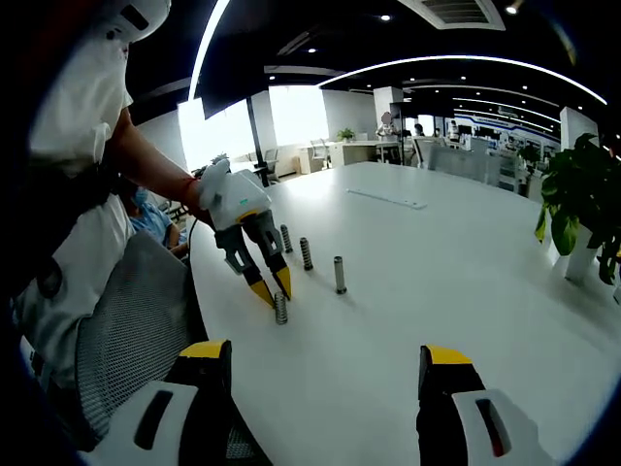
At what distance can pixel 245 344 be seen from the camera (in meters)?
0.232

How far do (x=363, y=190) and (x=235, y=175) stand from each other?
0.576 metres

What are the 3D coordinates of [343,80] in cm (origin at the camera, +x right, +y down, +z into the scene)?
(66.8, -477.8, 436.7)

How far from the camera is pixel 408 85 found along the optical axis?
13.818 feet

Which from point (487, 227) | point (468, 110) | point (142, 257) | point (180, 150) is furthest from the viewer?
point (468, 110)

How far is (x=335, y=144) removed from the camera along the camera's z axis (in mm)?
3908

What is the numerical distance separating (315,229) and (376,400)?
388 millimetres

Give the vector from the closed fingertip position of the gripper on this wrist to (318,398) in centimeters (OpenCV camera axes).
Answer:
(-0.5, 8.8, 4.1)

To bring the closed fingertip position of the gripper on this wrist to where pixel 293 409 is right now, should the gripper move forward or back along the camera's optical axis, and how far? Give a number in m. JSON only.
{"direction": "forward", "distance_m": 0.032}

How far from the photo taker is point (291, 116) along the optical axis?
14.072 ft

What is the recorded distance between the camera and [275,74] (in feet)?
11.262

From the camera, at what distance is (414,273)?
30.8 centimetres

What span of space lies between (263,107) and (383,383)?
17.216ft

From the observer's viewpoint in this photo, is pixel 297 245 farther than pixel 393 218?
No

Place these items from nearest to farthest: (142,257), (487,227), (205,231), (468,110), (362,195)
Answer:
(142,257), (487,227), (205,231), (362,195), (468,110)

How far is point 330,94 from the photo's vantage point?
453.1 cm

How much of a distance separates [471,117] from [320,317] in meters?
7.292

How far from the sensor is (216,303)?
0.993 ft

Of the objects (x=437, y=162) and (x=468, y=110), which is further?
(x=468, y=110)

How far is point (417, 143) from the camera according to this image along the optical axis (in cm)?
170.5

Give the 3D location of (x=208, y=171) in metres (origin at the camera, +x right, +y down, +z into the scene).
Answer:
(-0.119, -0.083, 0.186)

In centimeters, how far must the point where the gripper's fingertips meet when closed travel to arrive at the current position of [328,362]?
10.0

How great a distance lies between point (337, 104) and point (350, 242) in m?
5.929

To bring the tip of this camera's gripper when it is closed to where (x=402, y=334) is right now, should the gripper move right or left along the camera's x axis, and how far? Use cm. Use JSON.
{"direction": "right", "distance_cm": 9.5}

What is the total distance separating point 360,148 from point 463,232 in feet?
13.572

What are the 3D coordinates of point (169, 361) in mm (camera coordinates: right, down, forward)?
(-183, 138, 172)

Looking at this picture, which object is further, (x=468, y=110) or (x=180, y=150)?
(x=468, y=110)
